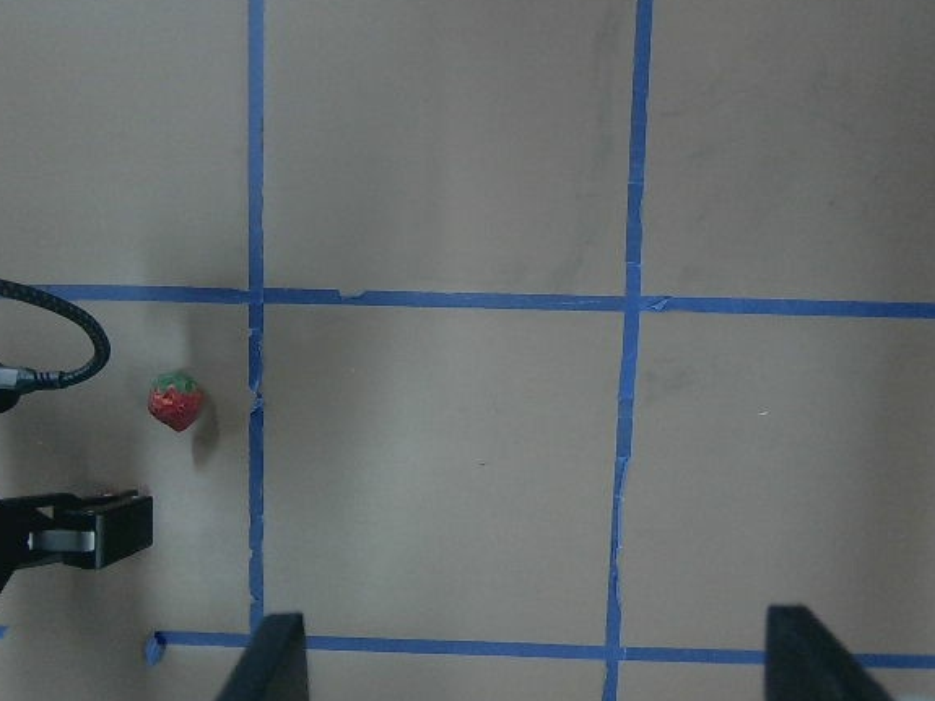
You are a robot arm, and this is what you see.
- the strawberry lateral side: Left
- the strawberry distance along gripper axis: 12.1 in
